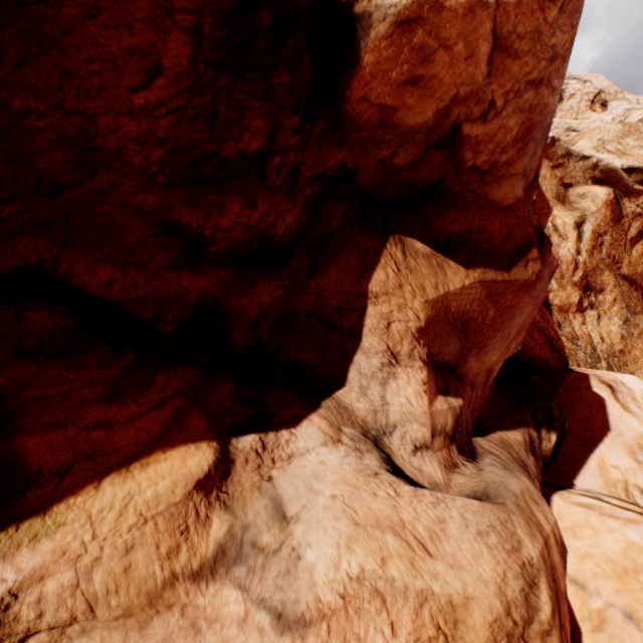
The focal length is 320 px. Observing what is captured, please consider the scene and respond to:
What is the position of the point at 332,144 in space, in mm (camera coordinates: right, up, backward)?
(113, 1894, -3434)

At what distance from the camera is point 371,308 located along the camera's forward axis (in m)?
3.51

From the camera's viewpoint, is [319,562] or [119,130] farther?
[119,130]

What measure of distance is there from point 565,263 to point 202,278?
14085 millimetres

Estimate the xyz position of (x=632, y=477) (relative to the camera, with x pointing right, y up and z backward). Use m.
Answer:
(6.93, -3.48, -7.16)

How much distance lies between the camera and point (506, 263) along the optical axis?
4.22 meters

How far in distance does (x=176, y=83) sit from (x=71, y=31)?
73 centimetres

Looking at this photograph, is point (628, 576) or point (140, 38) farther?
point (628, 576)

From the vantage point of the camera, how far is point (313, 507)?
2330 mm

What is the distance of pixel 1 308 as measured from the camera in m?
2.36

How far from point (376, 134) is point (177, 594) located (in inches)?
167

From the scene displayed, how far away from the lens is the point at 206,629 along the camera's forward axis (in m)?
2.02

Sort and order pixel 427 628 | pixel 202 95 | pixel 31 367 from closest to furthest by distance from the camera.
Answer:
pixel 427 628 → pixel 31 367 → pixel 202 95

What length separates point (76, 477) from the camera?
213 cm

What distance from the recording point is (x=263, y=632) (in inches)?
78.0

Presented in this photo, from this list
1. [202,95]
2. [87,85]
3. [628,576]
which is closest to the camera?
[87,85]

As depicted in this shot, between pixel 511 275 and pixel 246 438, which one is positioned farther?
pixel 511 275

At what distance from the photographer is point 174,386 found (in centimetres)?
247

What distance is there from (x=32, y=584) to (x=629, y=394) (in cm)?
1311

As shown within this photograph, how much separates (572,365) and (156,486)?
14661 mm

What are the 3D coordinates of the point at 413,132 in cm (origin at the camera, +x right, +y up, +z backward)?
(96, 198, -335)

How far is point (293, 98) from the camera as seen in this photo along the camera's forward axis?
10.3 feet

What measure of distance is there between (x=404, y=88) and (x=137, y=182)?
2691 mm
